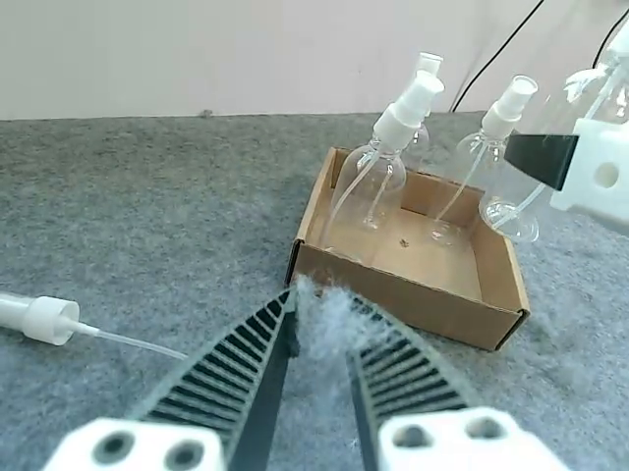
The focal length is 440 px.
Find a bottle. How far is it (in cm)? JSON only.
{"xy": [371, 177], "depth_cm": 27.4}
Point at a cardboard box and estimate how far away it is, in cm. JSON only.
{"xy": [420, 291], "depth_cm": 27.9}
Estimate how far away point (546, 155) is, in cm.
20.3
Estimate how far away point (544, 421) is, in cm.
26.4
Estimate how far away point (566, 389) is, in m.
0.288
